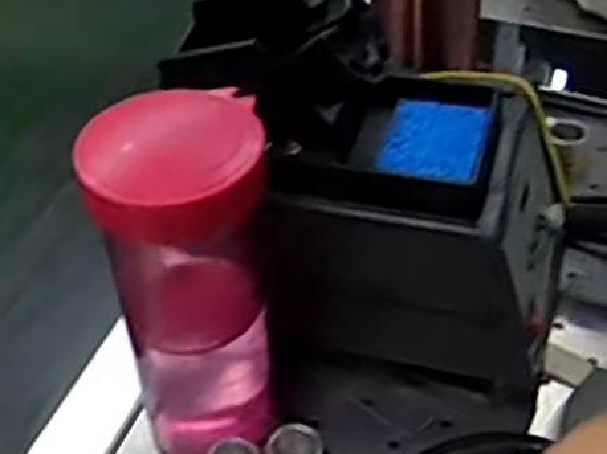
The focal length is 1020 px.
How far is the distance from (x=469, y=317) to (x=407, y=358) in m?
0.050

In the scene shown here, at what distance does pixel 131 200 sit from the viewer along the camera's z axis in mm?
364

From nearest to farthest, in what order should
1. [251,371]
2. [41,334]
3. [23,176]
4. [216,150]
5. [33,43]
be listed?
[216,150] → [251,371] → [41,334] → [23,176] → [33,43]

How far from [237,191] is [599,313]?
275 millimetres

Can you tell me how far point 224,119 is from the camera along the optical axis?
0.391m

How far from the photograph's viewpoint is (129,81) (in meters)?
0.688

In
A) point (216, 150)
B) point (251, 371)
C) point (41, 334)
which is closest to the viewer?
point (216, 150)

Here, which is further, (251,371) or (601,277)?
(601,277)

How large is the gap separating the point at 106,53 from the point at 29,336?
27.9cm

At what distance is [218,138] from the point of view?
15.10 inches

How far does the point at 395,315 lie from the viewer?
1.595 feet

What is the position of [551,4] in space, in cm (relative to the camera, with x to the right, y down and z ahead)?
(19.4, -17.4, 80.6)

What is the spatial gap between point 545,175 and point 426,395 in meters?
0.127

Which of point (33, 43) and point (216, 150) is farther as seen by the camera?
point (33, 43)

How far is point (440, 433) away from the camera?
1.600 ft

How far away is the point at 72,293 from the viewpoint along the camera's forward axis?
55.4cm

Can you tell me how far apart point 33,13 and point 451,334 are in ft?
1.732

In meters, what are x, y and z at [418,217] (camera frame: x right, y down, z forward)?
(0.050, -0.004, 0.445)

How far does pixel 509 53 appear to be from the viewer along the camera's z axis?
898 mm

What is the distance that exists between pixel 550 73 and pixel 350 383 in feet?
1.735

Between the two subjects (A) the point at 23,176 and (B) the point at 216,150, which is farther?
(A) the point at 23,176

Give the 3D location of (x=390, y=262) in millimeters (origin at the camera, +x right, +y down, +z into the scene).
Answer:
(39, 16, 465)

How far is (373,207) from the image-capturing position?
45.0 cm
